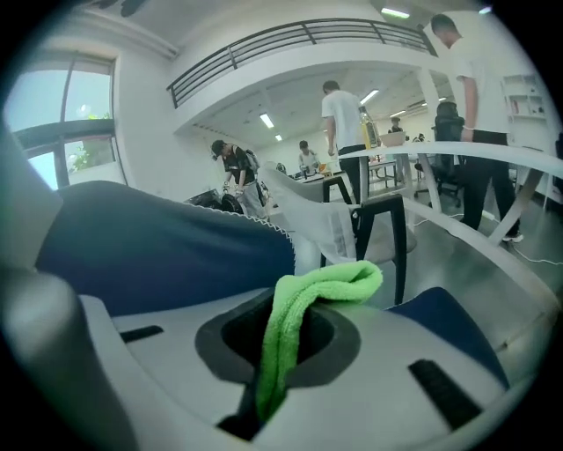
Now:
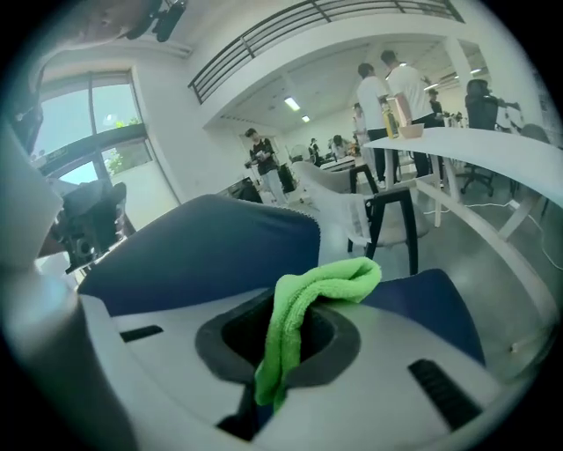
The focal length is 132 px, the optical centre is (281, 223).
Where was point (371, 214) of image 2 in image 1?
[358, 228]
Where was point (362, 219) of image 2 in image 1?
[347, 235]
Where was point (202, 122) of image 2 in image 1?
[174, 127]
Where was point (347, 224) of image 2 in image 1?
[328, 241]
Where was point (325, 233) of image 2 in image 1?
[298, 254]
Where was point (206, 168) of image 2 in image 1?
[170, 176]
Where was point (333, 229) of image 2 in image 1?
[304, 251]
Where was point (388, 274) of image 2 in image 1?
hidden
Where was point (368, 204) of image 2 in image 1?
[354, 215]
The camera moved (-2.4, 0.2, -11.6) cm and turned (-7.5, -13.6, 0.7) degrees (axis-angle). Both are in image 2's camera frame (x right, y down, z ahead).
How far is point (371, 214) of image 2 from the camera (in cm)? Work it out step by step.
Match in image 1: (358, 228)
Lens distortion: too large to triangulate
Depth ≈ 35.9 cm
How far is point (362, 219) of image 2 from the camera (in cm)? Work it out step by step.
Match in image 1: (347, 235)
Lens distortion: too large to triangulate
Depth ≈ 36.9 cm
